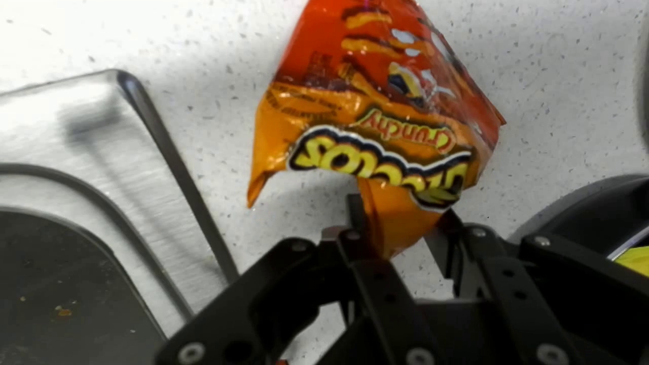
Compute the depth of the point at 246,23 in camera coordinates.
15.9 cm
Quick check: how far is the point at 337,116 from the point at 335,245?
4.3 cm
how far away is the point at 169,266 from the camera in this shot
19.0 cm
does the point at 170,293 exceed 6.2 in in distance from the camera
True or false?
true
